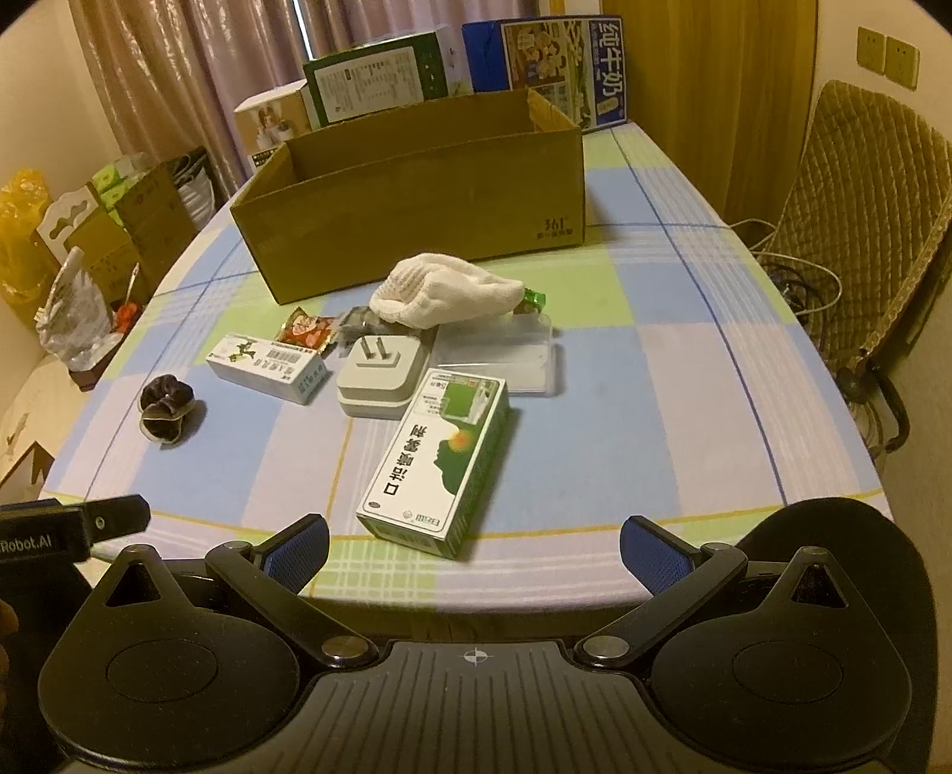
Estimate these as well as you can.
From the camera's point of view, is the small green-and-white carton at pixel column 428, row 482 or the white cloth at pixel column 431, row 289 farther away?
The white cloth
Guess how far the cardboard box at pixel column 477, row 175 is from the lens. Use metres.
0.362 m
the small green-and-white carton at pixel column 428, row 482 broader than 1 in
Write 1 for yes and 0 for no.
1
